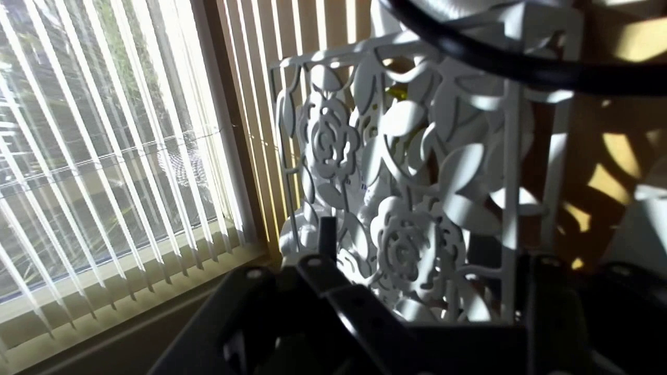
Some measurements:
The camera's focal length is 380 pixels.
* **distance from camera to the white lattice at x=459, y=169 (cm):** 13.3
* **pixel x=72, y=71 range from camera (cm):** 36.4
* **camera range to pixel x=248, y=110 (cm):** 38.8
